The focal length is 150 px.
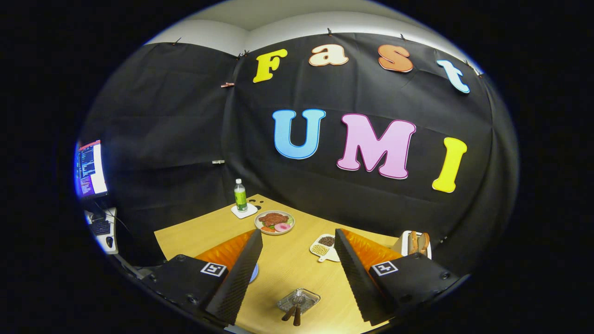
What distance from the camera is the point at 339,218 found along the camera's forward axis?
0.790 metres

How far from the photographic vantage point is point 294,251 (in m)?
0.537

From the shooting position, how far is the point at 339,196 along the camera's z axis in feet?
2.505

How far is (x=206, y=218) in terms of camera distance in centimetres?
70.6

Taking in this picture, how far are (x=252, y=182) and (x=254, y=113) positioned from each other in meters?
0.583

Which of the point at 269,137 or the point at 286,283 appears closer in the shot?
the point at 286,283

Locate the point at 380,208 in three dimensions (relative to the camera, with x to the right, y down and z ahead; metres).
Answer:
(0.414, 0.232, 0.650)

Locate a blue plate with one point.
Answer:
(254, 273)

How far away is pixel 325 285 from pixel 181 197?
118.2 centimetres

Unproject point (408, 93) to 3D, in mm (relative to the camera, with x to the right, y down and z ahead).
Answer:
(486, -382, 460)

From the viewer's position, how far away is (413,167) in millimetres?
531

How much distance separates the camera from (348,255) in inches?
3.79

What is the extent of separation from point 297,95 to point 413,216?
0.946 metres

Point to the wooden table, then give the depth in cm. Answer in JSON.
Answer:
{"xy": [288, 264], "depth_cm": 45.6}

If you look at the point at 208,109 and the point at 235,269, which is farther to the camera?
the point at 208,109

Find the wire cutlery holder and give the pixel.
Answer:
(300, 298)

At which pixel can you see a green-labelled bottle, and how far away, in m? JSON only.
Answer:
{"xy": [240, 195], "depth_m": 0.802}

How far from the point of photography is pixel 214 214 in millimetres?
761

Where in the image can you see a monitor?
[90, 169]

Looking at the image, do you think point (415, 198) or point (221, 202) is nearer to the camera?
point (415, 198)

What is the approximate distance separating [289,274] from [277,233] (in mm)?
256

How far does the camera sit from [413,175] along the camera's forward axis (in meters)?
0.536
